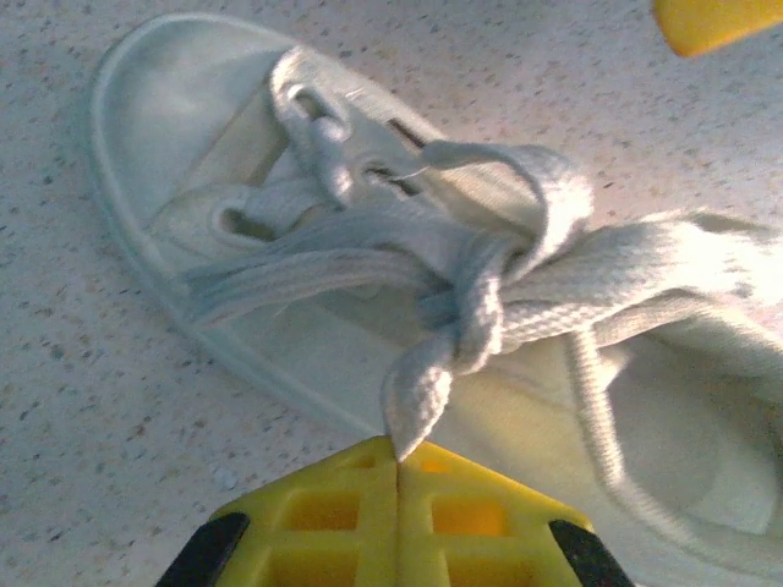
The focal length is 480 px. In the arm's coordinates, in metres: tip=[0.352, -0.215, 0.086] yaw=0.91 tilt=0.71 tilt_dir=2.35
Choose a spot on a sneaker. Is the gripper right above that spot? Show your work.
Sneaker: pixel (171, 135)
Spot straight below the gripper: (375, 440)
Offset right in the picture ~ -0.058 m
Offset up in the picture ~ 0.081 m
Picture right, in the arm's axes = (cos(yaw), sin(yaw)) = (cos(0.91), sin(0.91)) = (0.614, 0.790)
Picture up, in the arm's axes = (-sin(yaw), cos(yaw)) = (-0.790, 0.614)
Move = offset right * picture right + offset up * picture up = -0.058 * (0.614, 0.790) + 0.081 * (-0.790, 0.614) = (-0.100, 0.004) m
Goal = tip + move = (0.352, -0.215) + (-0.100, 0.004) = (0.252, -0.211) m
Length of the move = sqrt((-0.100)**2 + 0.004**2) = 0.100 m
Lined up (within 0.02 m)? 0.100 >= 0.02, so no
